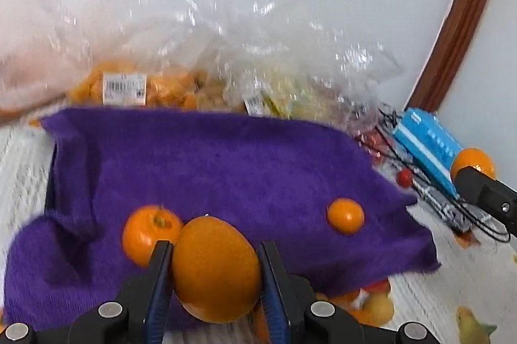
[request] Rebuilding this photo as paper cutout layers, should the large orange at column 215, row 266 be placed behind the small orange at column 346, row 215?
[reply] no
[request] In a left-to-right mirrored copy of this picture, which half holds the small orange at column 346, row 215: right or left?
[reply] left
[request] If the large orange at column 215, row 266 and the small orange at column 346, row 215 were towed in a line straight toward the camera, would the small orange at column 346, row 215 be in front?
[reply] no
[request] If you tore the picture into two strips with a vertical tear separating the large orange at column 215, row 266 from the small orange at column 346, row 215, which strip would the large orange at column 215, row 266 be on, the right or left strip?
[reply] left
